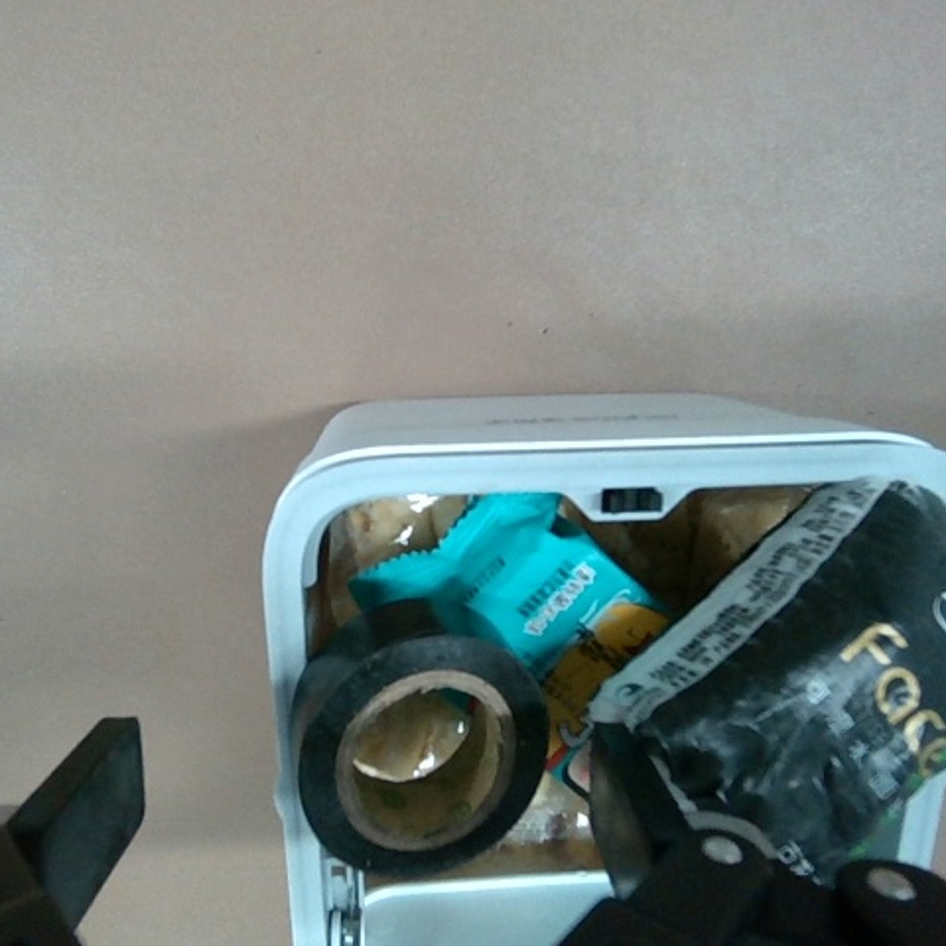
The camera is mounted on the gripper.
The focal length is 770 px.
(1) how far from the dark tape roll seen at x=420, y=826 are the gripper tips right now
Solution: 0.016 m
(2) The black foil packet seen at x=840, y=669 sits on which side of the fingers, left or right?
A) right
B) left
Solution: A) right
